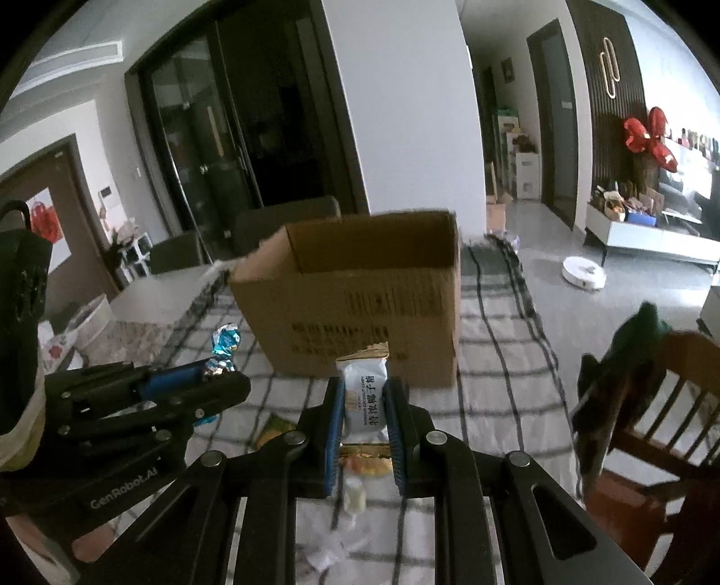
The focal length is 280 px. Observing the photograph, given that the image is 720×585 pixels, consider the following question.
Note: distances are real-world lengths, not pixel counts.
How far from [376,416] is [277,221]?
2.402 ft

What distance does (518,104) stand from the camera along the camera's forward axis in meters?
2.475

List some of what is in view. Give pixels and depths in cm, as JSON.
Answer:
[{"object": "white coconut candy packet", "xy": [366, 398], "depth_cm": 11.6}, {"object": "open cardboard box", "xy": [360, 306], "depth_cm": 23.7}]

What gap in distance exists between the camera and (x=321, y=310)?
252mm

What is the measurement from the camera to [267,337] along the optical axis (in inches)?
12.07

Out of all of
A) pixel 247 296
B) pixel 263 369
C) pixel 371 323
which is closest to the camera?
pixel 371 323

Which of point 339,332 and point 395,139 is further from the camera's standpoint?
point 395,139

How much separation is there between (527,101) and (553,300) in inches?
107.95

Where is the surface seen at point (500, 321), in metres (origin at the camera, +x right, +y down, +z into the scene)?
(0.187, 0.015, 0.349)

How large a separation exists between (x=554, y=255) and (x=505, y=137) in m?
2.051

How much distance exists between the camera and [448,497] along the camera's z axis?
0.167 ft

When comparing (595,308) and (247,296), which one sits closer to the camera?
(247,296)

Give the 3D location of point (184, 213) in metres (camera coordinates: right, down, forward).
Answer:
(-1.332, -0.713, 1.660)

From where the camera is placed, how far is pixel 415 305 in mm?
221

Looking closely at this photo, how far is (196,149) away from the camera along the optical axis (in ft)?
4.461

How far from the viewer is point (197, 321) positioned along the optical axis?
0.512 metres

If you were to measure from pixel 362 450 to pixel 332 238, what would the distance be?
304 millimetres

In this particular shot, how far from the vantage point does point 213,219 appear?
1.690 m
